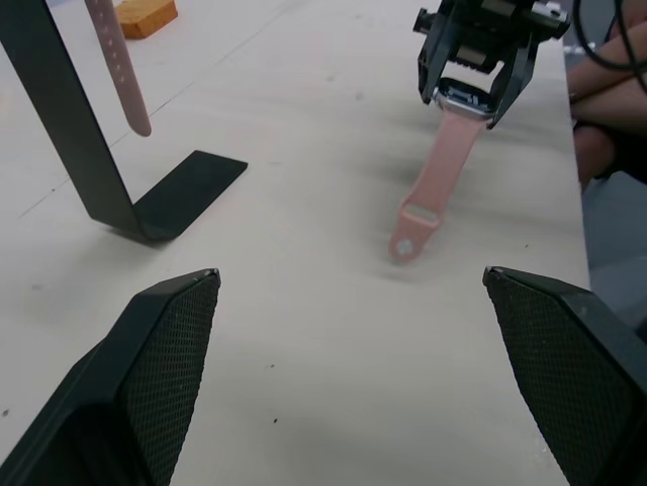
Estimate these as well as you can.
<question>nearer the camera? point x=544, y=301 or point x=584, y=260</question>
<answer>point x=544, y=301</answer>
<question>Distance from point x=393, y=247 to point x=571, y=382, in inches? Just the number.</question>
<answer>7.4</answer>
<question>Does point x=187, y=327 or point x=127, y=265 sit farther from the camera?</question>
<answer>point x=127, y=265</answer>
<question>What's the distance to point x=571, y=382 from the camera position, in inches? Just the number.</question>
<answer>2.7</answer>
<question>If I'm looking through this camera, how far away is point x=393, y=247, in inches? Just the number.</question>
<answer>10.0</answer>
